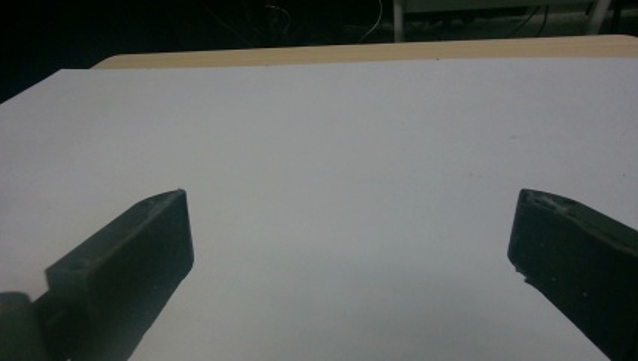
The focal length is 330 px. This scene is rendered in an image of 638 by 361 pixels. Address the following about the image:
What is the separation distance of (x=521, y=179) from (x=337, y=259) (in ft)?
0.420

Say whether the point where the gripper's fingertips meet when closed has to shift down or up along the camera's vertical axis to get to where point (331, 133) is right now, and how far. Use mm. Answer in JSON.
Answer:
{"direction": "up", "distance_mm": 46}

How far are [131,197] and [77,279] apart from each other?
24.3 cm

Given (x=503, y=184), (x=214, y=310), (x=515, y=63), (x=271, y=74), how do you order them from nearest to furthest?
1. (x=214, y=310)
2. (x=503, y=184)
3. (x=515, y=63)
4. (x=271, y=74)

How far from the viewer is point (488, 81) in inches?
11.42

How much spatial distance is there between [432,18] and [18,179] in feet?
5.849

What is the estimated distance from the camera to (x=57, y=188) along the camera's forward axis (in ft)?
0.983

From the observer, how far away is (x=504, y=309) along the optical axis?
15.5 centimetres

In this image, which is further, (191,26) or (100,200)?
(191,26)

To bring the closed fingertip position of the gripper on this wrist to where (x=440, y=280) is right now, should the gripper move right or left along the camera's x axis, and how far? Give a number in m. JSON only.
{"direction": "right", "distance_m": 0.055}

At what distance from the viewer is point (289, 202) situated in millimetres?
232

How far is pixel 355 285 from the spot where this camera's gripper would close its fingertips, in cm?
8.4

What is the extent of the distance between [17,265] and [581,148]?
0.405 metres

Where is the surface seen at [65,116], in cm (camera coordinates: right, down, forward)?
(-31.9, -8.0, 40.9)

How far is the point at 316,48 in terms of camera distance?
45.8cm

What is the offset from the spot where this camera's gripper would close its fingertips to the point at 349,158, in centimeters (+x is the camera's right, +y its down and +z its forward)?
(1.5, -2.3, 14.0)

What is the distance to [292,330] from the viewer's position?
168 mm

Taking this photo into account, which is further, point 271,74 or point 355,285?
point 271,74

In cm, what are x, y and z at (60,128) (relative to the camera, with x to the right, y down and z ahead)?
(-30.8, -6.1, 38.9)

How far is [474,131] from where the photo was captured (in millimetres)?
247

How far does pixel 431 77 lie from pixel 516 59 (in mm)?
82

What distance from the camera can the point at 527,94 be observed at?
267mm

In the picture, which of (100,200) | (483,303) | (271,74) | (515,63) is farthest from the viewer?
(271,74)

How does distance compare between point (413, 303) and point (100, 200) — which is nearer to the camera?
point (413, 303)

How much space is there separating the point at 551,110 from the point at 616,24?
153.3 cm

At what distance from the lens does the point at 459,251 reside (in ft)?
0.592

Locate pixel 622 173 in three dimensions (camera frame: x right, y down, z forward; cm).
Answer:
(18.3, -0.4, 19.6)
